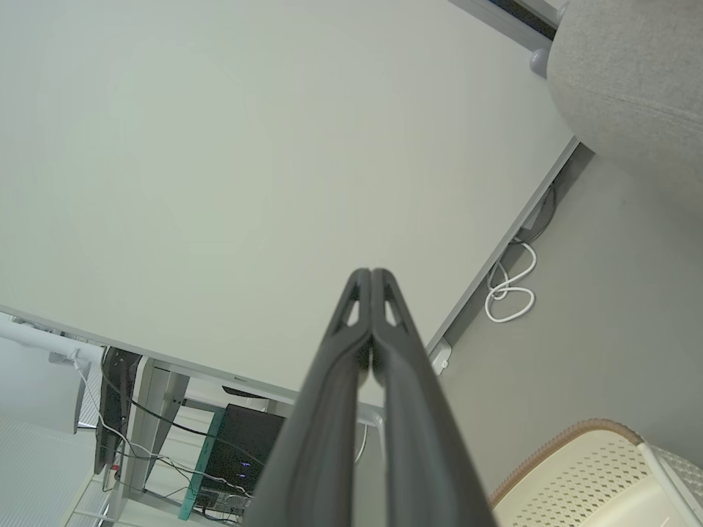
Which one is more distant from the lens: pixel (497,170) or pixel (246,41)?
pixel (497,170)
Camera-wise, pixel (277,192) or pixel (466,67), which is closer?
pixel (466,67)
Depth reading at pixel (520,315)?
75.4 centimeters
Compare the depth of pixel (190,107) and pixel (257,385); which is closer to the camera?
pixel (190,107)
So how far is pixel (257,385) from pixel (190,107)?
70.7 centimeters
